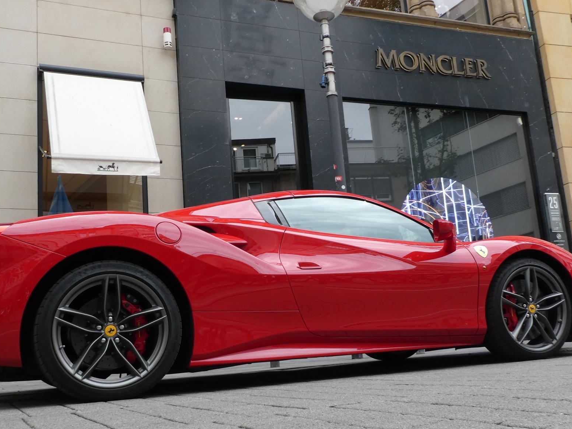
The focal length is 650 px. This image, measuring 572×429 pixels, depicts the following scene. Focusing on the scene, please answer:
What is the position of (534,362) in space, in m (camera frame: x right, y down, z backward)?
(1.63, 0.97, -4.25)

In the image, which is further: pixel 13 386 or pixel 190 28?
pixel 190 28

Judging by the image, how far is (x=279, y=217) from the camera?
4.17 meters

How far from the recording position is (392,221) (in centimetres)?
456

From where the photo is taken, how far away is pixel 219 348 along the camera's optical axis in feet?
11.9

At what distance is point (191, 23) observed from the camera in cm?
1049

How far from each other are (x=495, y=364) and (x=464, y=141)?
8758mm

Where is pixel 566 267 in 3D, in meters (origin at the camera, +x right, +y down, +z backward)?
(2.10, 0.40, -4.87)

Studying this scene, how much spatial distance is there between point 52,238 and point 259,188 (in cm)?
618

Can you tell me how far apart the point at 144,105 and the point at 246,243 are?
617cm

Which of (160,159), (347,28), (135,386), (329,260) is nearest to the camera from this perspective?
(135,386)

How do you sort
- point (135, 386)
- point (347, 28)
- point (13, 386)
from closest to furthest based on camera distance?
point (135, 386) < point (13, 386) < point (347, 28)

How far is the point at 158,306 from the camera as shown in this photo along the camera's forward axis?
348cm

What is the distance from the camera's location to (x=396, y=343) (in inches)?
165

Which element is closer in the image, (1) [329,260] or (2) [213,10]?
(1) [329,260]

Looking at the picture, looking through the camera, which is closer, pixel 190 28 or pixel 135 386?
pixel 135 386

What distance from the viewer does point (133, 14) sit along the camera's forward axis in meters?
10.3

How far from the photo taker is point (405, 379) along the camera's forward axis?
3.61 metres

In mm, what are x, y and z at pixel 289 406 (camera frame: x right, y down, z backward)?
(14, 778, -2629)

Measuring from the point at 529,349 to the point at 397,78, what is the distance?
26.7 feet

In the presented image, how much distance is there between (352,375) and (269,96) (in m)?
7.63

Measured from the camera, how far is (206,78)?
10352mm

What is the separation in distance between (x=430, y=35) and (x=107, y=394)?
1092 centimetres
